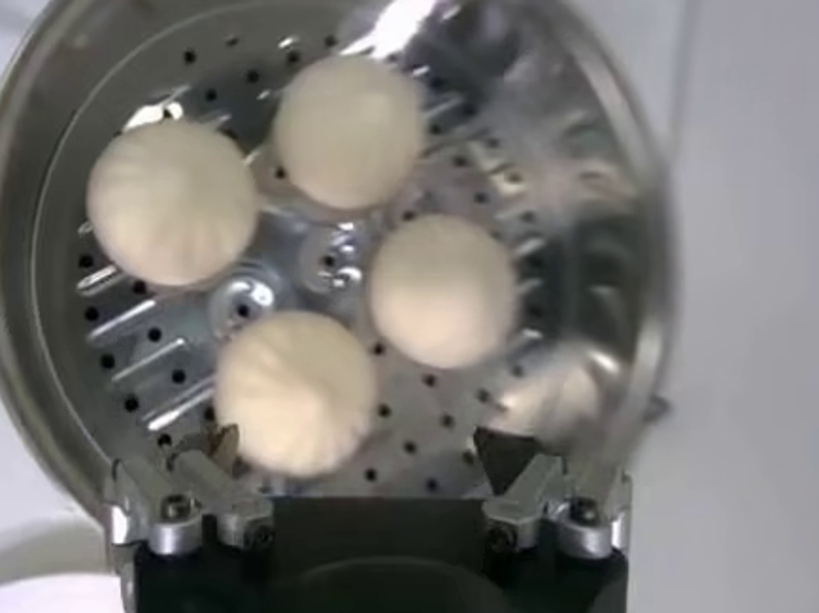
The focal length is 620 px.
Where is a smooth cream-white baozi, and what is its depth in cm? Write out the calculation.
Location: (174, 202)
Edges: (139, 126), (204, 279)
Size in the image = sqrt((204 - 139)**2 + (279 - 126)**2) = 166 px
Actual size ~ 7.1 cm
Depth = focal length * actual size / size in the image = 620 * 7.1 / 166 = 26.5 cm
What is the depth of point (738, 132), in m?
0.547
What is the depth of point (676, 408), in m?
0.502
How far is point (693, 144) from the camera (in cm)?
54.4
